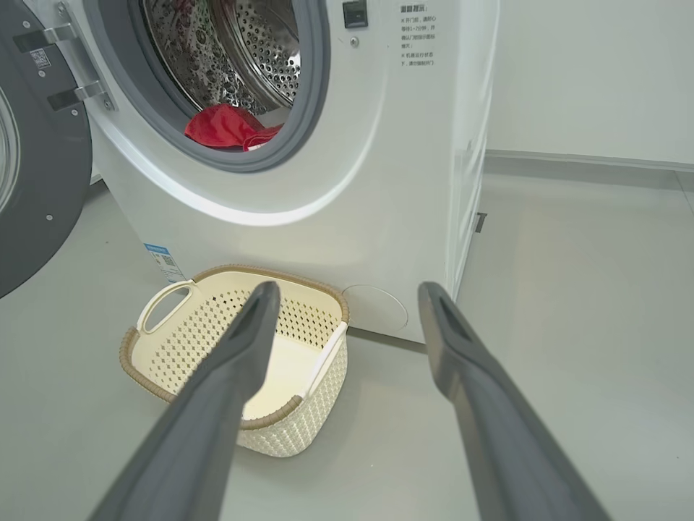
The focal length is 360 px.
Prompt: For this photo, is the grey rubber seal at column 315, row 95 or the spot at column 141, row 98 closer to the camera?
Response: The grey rubber seal at column 315, row 95.

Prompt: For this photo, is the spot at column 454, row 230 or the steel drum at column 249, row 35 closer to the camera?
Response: The spot at column 454, row 230.

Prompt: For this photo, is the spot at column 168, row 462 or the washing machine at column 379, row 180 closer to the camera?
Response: The spot at column 168, row 462.

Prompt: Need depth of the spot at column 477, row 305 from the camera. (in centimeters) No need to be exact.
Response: Around 69 centimeters.

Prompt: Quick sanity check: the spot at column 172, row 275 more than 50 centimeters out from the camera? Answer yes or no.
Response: Yes.

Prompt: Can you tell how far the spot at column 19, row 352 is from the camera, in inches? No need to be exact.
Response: Around 28 inches.

